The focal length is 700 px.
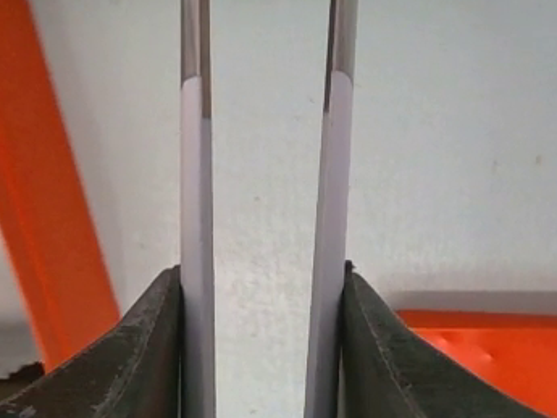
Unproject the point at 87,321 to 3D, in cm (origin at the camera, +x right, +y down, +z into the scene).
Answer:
(-8.4, 5.0, 30.6)

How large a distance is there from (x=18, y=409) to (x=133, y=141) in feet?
0.763

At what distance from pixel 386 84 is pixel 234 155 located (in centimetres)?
7.0

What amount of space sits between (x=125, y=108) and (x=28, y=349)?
5.00 inches

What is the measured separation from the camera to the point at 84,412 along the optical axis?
0.252ft

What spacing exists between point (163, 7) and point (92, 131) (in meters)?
0.064

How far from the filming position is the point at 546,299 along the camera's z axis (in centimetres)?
29.2

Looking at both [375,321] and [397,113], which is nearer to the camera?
[375,321]

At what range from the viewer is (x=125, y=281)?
32.8cm

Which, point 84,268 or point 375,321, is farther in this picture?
point 84,268

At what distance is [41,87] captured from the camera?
0.289 metres

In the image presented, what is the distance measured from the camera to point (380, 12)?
0.865 feet

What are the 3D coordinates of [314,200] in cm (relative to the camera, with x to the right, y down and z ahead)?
(1.5, -0.4, 29.6)

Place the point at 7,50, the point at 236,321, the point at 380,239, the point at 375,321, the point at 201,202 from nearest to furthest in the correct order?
the point at 375,321
the point at 201,202
the point at 7,50
the point at 380,239
the point at 236,321

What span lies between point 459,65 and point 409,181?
0.050 metres

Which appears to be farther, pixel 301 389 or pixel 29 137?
pixel 301 389

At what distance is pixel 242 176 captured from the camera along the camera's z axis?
0.298m

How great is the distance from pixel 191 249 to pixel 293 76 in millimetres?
162

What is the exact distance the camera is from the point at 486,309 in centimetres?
29.8

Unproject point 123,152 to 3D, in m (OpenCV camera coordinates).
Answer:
(-0.068, -0.025, 0.304)

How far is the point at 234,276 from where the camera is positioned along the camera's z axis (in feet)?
1.036

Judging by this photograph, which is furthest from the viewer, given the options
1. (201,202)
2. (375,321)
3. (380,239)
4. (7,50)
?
(380,239)

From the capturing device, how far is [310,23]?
0.270 m
